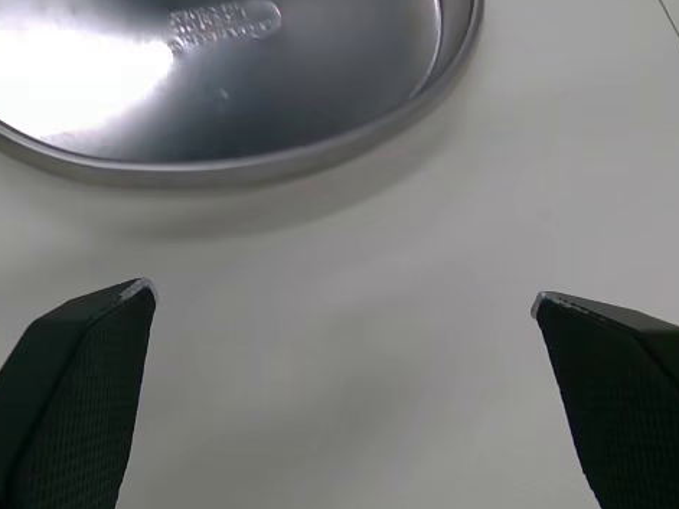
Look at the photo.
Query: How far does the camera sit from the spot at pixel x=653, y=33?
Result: Roughly 9.6 inches
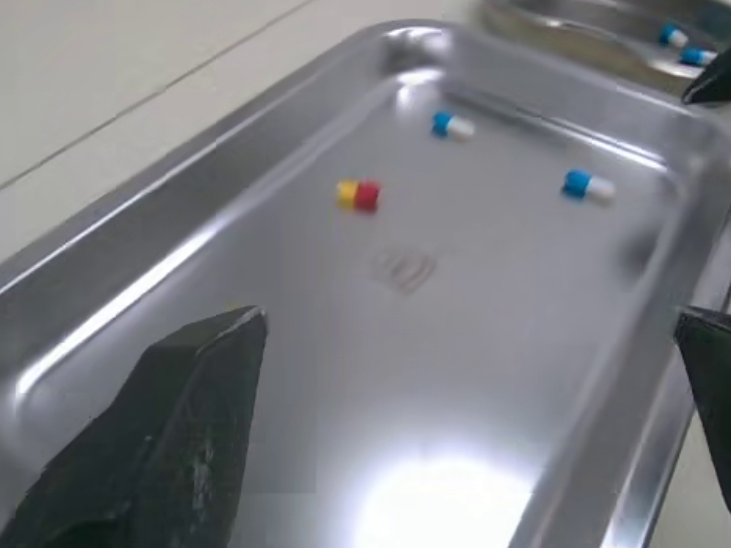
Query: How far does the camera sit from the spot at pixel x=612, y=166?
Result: Roughly 11.3 inches
